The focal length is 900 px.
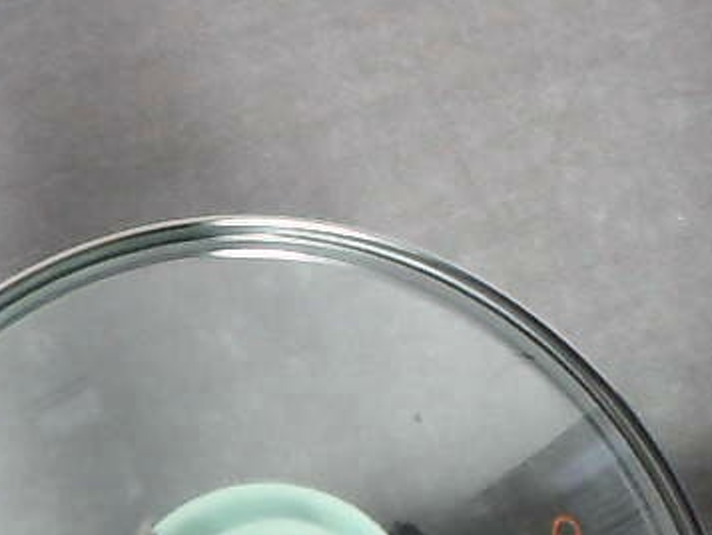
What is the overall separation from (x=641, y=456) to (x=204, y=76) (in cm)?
32.2

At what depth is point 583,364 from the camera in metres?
0.17

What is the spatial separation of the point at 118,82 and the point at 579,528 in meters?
0.34

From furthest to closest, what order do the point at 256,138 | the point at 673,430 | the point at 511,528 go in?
the point at 256,138 → the point at 673,430 → the point at 511,528

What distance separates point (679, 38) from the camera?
18.71 inches

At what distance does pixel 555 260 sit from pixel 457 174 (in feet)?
0.20

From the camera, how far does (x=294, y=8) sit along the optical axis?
0.46 m

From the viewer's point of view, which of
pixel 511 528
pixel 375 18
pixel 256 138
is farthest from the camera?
pixel 375 18

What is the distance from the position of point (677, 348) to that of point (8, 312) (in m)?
0.32

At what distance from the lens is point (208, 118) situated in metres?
0.43

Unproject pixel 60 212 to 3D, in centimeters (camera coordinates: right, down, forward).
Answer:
(-13.1, -2.5, 39.7)

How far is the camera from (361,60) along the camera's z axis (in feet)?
1.47

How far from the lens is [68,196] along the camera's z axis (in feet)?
1.31

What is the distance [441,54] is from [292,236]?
306 millimetres

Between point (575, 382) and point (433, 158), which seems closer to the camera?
point (575, 382)

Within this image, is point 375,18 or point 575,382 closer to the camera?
point 575,382

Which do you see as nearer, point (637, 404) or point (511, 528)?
point (511, 528)

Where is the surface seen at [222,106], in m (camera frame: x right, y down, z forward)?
(-0.063, -0.075, 0.429)

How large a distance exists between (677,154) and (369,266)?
31.6cm

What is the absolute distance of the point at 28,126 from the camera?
0.41 m

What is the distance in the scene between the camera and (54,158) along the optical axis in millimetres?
407

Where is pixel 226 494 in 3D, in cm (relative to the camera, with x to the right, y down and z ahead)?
(-1.7, 2.9, 11.4)

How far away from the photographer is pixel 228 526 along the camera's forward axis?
0.11 meters
